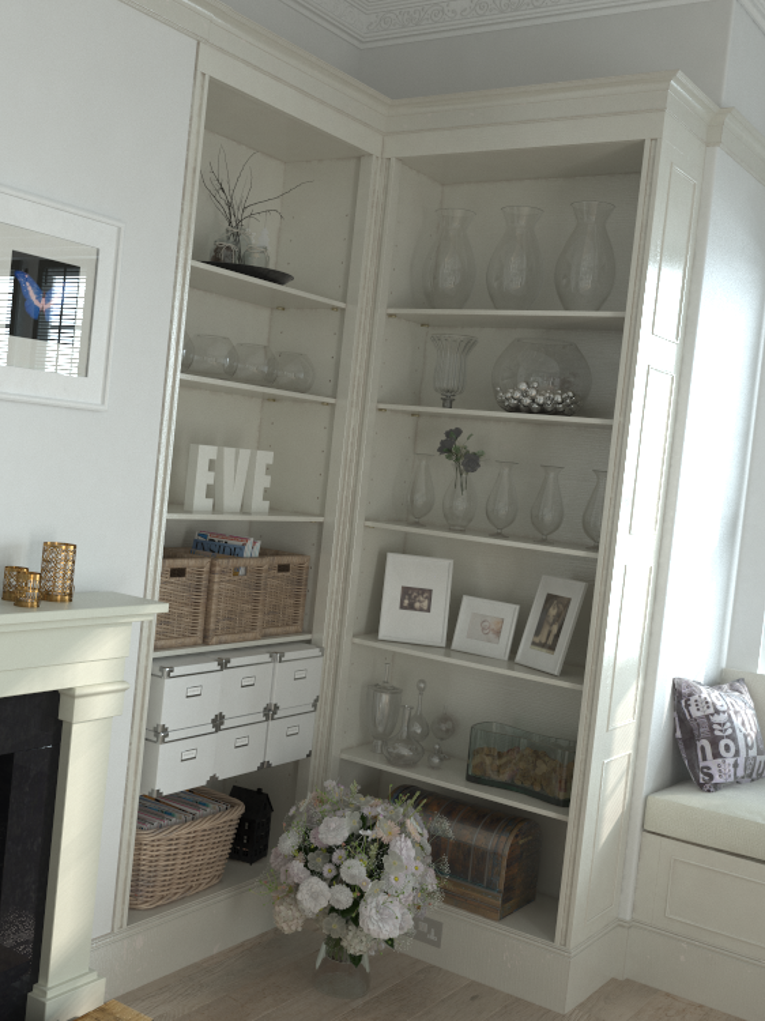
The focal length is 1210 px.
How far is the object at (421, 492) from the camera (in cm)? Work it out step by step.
Endpoints: (420, 454), (420, 521)
True size ≈ 23.8 cm
Size in the image = 521 - 454 = 67 px
Distance = focal length · true size / size in the image = 1210 · 23.8 / 67 = 429.8 cm
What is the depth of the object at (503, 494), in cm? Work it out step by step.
Endpoints: (501, 461), (501, 536)
True size ≈ 25.3 cm
Size in the image = 536 - 461 = 75 px
Distance = focal length · true size / size in the image = 1210 · 25.3 / 75 = 408.2 cm
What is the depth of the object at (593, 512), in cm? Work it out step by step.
Endpoints: (604, 470), (595, 546)
True size ≈ 24.5 cm
Size in the image = √((604 - 595)² + (546 - 470)²) = 77 px
Distance = focal length · true size / size in the image = 1210 · 24.5 / 77 = 385.0 cm
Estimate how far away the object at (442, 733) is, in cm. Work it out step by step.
Endpoints: (443, 709), (442, 760)
True size ≈ 18.0 cm
Size in the image = √((443 - 442)² + (760 - 709)²) = 51 px
Distance = focal length · true size / size in the image = 1210 · 18.0 / 51 = 427.1 cm
